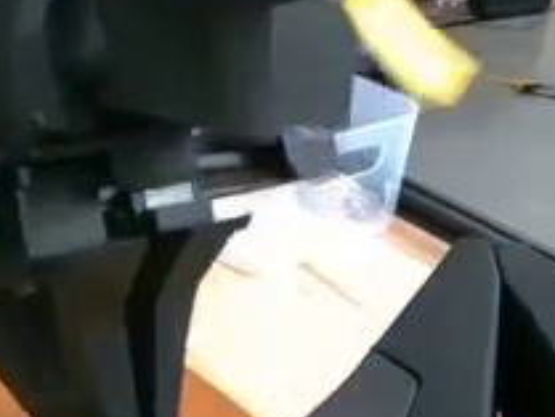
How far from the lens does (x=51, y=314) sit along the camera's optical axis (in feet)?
0.741

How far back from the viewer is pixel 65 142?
0.213 meters

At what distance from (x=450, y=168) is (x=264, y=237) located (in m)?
2.442

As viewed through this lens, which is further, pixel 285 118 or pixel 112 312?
pixel 112 312

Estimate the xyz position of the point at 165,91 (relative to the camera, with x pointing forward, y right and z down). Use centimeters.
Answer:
(20.1, -2.5, -2.7)

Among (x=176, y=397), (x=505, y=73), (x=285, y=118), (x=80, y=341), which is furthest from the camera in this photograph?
(x=505, y=73)

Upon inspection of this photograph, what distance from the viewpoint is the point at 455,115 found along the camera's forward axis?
332.9 cm

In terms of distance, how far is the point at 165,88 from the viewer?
0.201m

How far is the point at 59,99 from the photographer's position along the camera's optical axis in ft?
0.688

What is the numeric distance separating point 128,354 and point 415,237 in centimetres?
34.6

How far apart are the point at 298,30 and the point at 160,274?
0.080 meters

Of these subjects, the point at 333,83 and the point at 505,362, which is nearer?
the point at 505,362

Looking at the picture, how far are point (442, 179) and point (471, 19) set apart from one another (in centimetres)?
215.9

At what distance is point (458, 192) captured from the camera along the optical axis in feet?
8.872

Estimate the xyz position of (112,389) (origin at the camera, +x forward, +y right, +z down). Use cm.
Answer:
(23.1, -4.0, 4.5)

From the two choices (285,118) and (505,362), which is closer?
(505,362)

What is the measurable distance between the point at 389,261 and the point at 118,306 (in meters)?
0.317

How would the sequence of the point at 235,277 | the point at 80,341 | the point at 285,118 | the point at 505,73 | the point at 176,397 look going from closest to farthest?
the point at 285,118, the point at 80,341, the point at 176,397, the point at 235,277, the point at 505,73

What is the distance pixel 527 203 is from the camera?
103.76 inches

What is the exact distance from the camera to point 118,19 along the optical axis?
0.672 feet

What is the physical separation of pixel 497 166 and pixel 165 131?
9.176ft

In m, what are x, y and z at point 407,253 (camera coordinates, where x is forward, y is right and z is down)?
(0.538, 0.082, 0.028)

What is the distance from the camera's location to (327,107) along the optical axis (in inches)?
8.26
